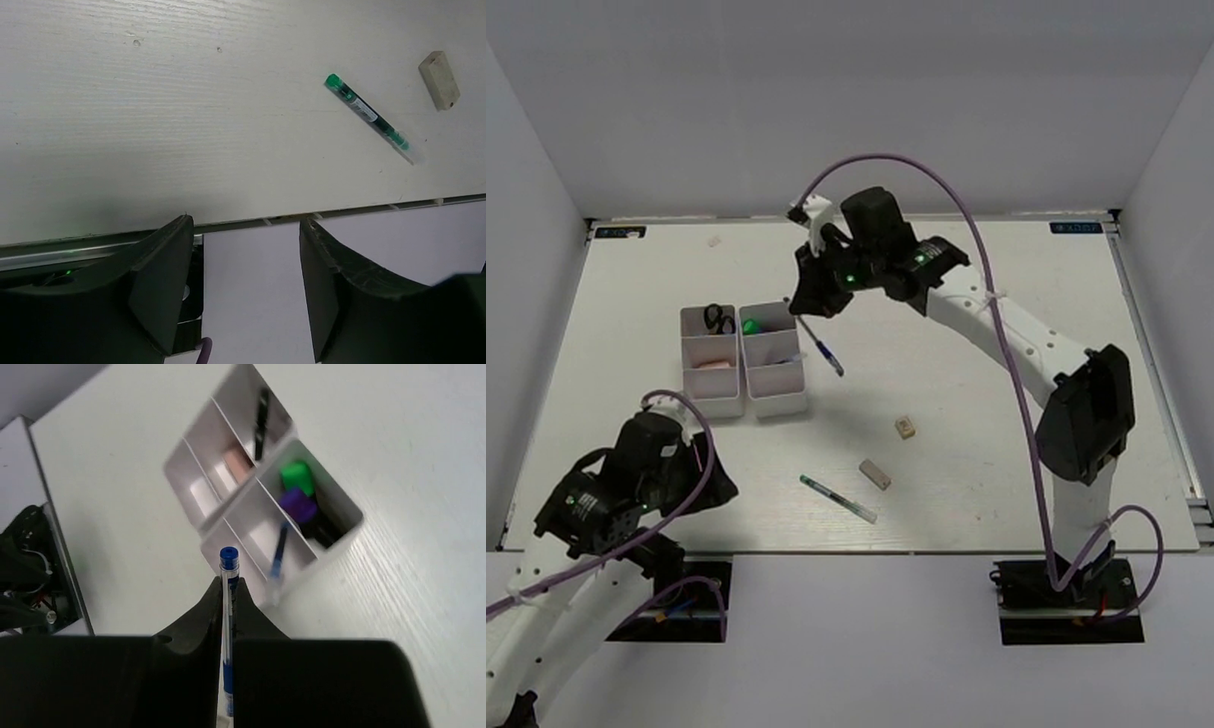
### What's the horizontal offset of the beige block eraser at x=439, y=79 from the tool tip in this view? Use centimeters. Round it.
right 17 cm

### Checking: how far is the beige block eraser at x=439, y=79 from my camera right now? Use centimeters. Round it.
around 29 cm

